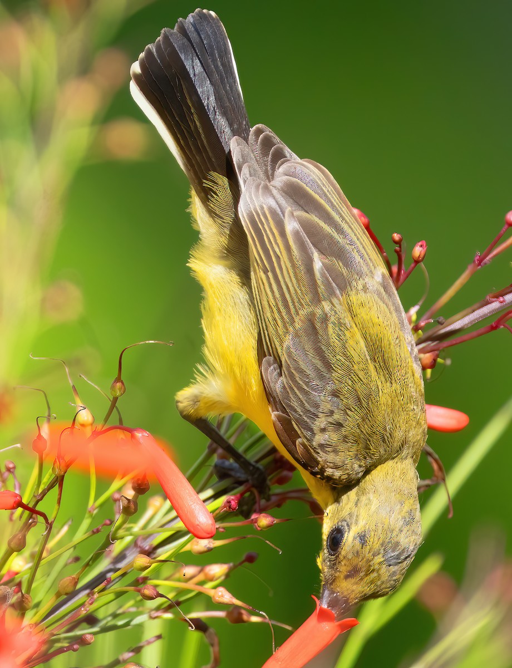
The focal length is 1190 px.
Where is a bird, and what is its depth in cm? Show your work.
Pixel: (294, 313)
Edge pixels: (181, 19), (397, 584)
Span in the image = √((397 − 181)² + (584 − 19)²) = 605 px
Actual span ≈ 8.3 cm
Depth = focal length × actual span ÷ span in the image = 1190 × 8.3 ÷ 605 = 16.3 cm
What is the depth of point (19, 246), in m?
0.133
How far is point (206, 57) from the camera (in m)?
0.179
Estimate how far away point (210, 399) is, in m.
0.166
